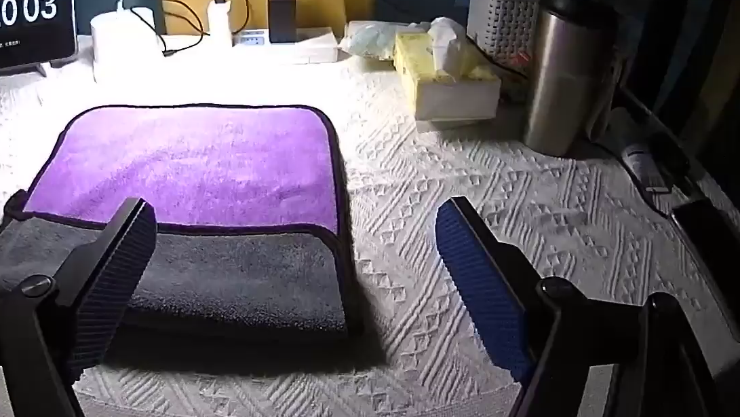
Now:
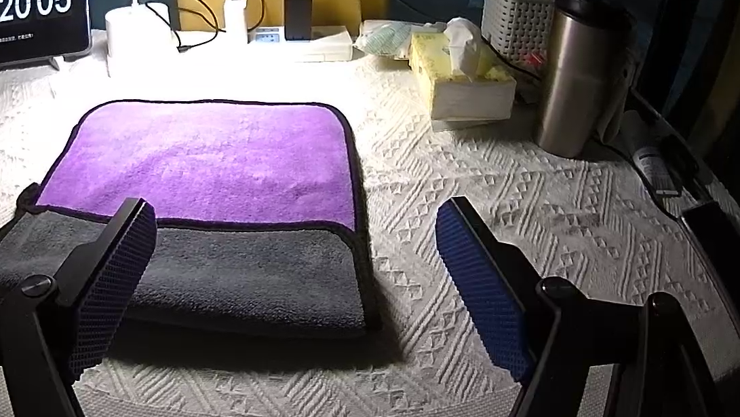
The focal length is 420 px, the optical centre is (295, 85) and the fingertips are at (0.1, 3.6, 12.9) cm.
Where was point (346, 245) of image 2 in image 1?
[328, 247]
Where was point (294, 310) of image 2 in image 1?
[275, 314]
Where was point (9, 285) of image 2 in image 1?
out of view
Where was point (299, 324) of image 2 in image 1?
[281, 328]
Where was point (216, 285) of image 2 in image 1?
[197, 289]
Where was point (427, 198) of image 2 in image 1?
[411, 200]
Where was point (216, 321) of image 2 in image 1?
[198, 325]
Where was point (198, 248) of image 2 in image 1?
[181, 252]
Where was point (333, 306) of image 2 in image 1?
[314, 309]
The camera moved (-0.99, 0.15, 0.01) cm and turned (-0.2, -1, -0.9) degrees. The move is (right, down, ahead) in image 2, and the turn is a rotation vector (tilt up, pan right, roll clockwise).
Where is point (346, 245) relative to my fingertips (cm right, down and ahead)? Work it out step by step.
Match in image 1: (328, 247)
Lens distortion: too large to triangulate
Depth by eye: about 29.0 cm
Right of the camera: about 3.8 cm
Down from the camera: about 11.6 cm
From the fingertips = (right, down, depth) - fingertips = (3.8, 11.6, 29.0) - (0.1, 3.6, 12.9) = (3.7, 8.0, 16.1) cm
Between the fingers? no
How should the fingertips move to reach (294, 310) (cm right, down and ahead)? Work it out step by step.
Match in image 1: (275, 314)
Lens distortion: too large to triangulate
Depth by eye: about 23.3 cm
Right of the camera: about -0.1 cm
Down from the camera: about 13.9 cm
From the fingertips = (right, down, depth) - fingertips = (-0.1, 13.9, 23.3) - (0.1, 3.6, 12.9) = (-0.2, 10.3, 10.4) cm
Between the fingers? no
